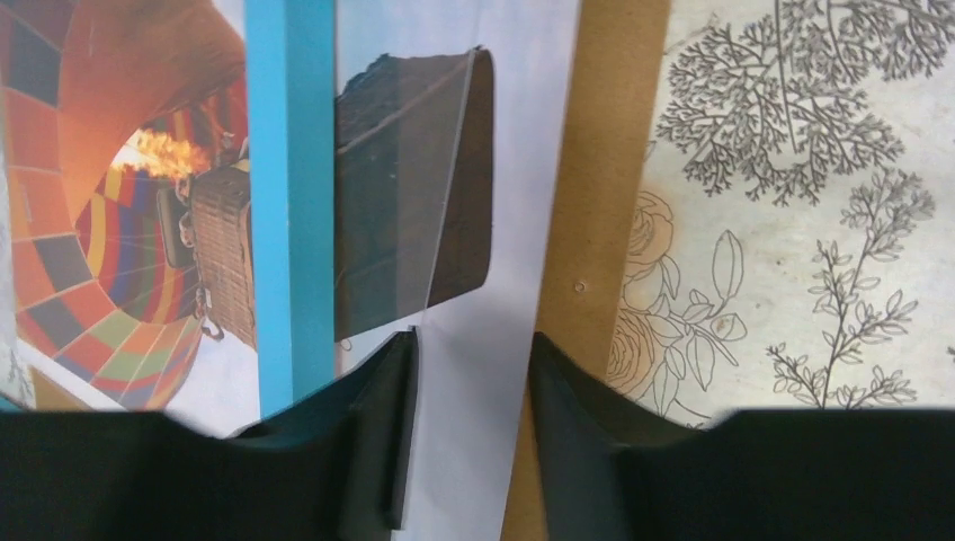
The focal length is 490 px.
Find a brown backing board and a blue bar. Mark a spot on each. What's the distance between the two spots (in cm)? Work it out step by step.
Brown backing board: pixel (622, 34), depth ~ 14.3 cm
Blue bar: pixel (289, 25), depth ~ 14.5 cm
Gap across the image ~ 10.0 cm
Depth gap = 14.5 - 14.3 = 0.2 cm
Total distance = sqrt(gap across the image**2 + depth gap**2) = sqrt(10.0**2 + 0.2**2) = 10.0 cm
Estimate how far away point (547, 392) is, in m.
0.100
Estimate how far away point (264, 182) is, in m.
0.153
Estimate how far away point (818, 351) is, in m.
0.137
